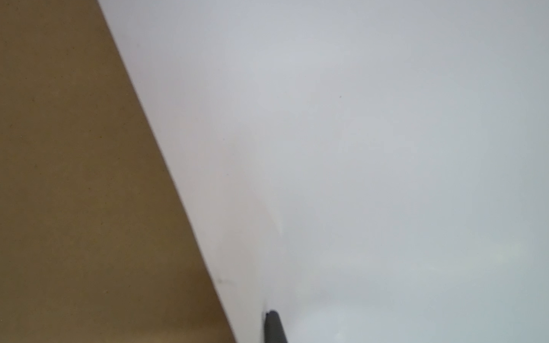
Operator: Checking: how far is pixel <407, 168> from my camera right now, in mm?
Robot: ~117 mm.
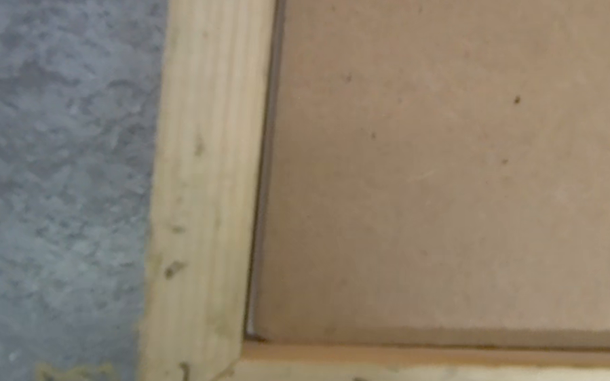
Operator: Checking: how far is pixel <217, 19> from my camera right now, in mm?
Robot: ~81 mm.
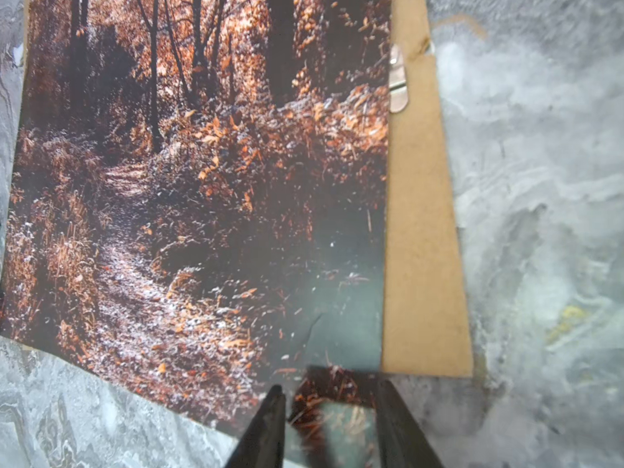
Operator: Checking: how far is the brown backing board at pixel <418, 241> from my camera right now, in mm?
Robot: ~89 mm.
